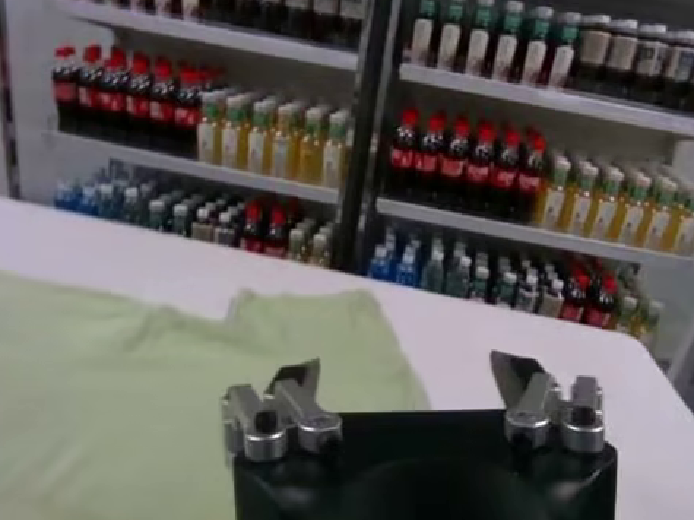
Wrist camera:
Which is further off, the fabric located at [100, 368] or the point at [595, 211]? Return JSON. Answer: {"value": "point at [595, 211]"}
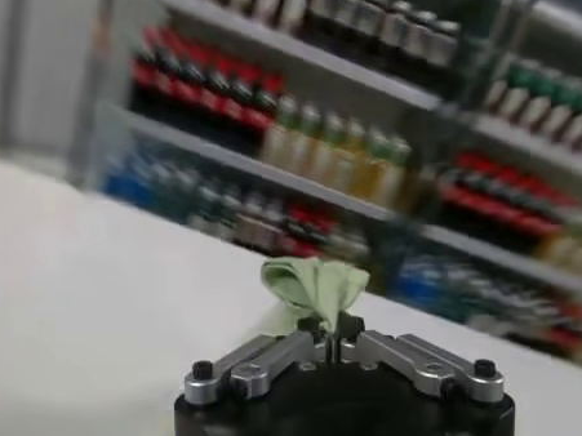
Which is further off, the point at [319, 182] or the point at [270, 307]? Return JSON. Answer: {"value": "point at [319, 182]"}
